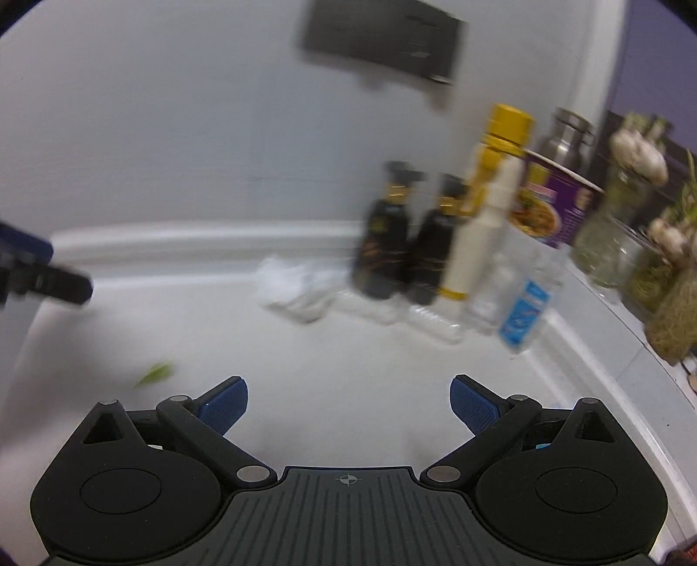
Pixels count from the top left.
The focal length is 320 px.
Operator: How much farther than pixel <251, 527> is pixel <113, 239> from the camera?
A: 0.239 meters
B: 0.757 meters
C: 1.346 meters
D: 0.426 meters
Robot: A
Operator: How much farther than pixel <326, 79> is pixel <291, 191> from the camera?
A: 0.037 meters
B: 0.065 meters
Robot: B
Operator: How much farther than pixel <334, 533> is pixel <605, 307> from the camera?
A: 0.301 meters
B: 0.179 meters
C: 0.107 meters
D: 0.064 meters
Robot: B
